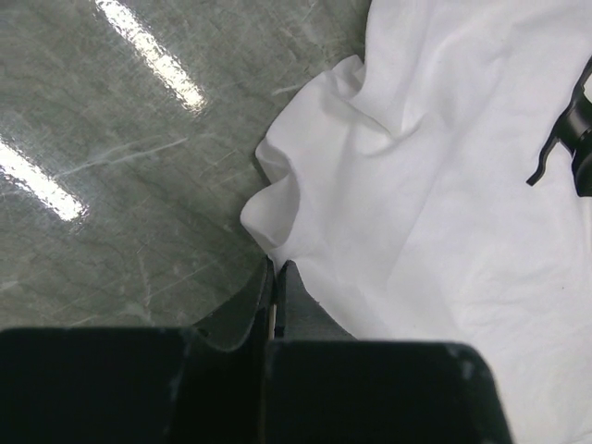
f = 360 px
Which is farther from the spot the photo was taken from, the point at (129, 16) or the white t-shirt at (434, 186)?
(1) the point at (129, 16)
(2) the white t-shirt at (434, 186)
2

Range to the point at (326, 195)?
(1) 186 mm
(2) 345 mm
1

camera to the point at (326, 300) distance pls
(1) 50 mm
(2) 98 mm
(3) 26 mm
(4) 191 mm
4

Estimate depth: the point at (169, 287).
(1) 395 mm
(2) 186 mm
2

From where this photo was taken, how far away is the point at (567, 367)?
(1) 1466 mm
(2) 702 mm
(3) 161 mm
(4) 336 mm
4

How far does the camera sit from the point at (14, 255)?
(1) 156 mm
(2) 1271 mm
(3) 314 mm
(4) 632 mm
1

What's the depth to the point at (433, 236)?
(1) 232 mm
(2) 489 mm
1

